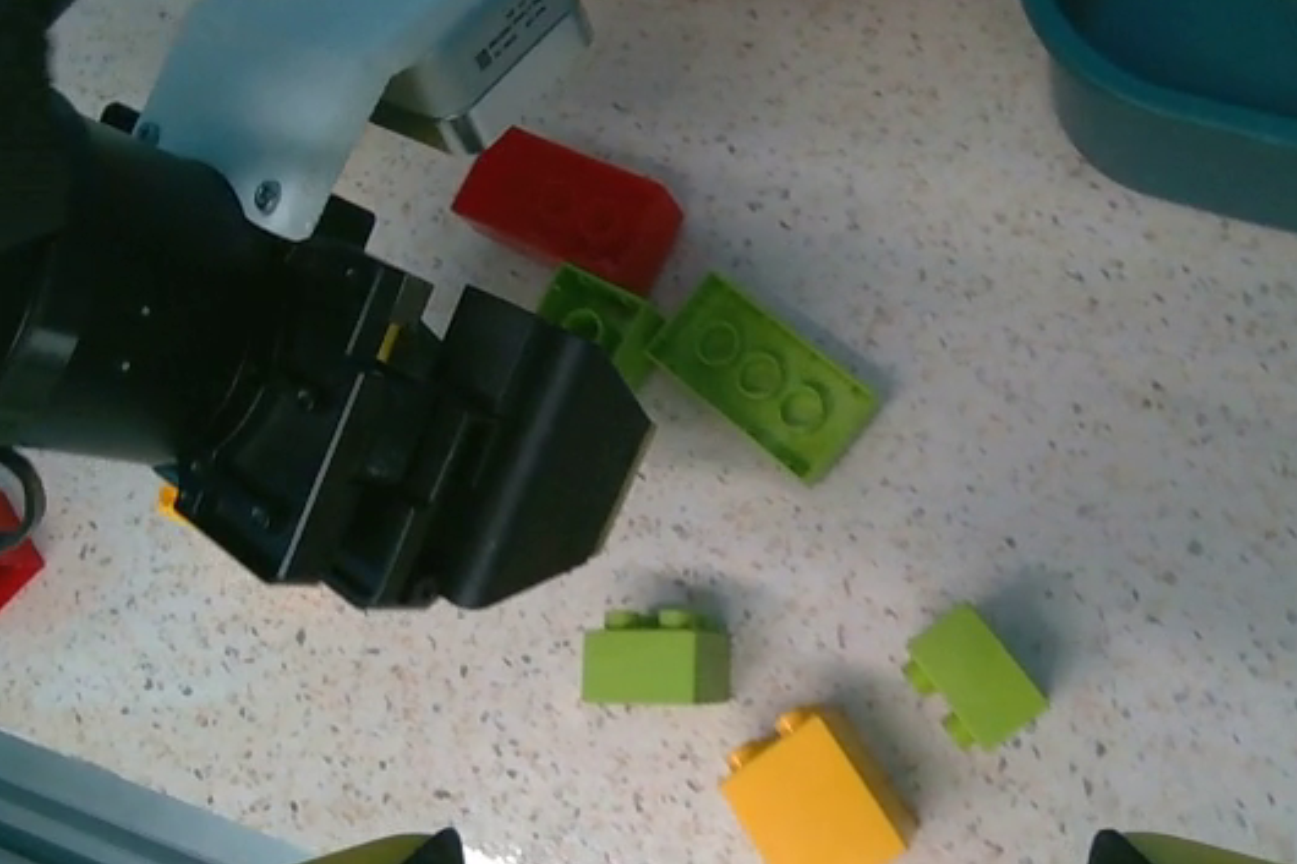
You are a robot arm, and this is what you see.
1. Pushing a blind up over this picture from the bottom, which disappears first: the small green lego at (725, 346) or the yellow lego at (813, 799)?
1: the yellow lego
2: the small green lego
1
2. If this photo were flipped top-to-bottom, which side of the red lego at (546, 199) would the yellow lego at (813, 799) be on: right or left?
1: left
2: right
2
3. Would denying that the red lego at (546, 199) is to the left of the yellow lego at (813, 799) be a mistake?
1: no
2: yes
2
